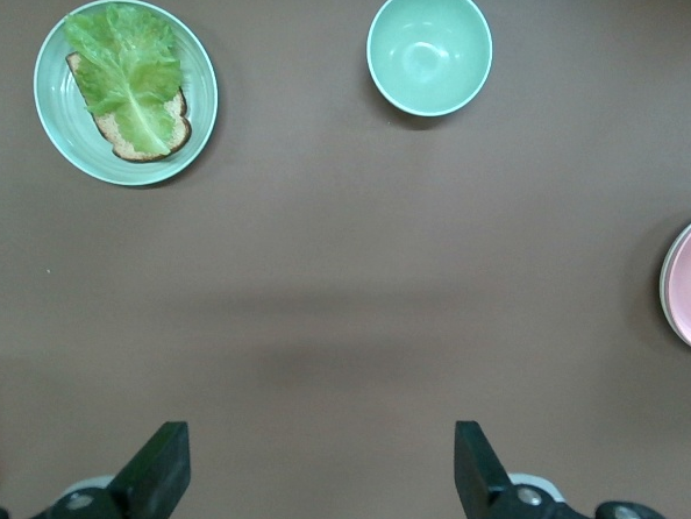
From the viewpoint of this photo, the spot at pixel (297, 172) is 54.1 centimeters away.
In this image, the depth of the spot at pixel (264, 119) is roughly 53.2 centimeters.
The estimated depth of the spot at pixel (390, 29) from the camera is 50.0 centimeters.
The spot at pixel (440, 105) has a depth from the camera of 51.9 centimeters.
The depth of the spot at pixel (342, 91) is 53.0 centimeters.
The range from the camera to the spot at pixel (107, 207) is 54.1 centimeters.
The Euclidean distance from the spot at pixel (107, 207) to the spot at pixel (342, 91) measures 31.3 centimeters.
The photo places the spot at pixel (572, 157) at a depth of 54.7 centimeters.
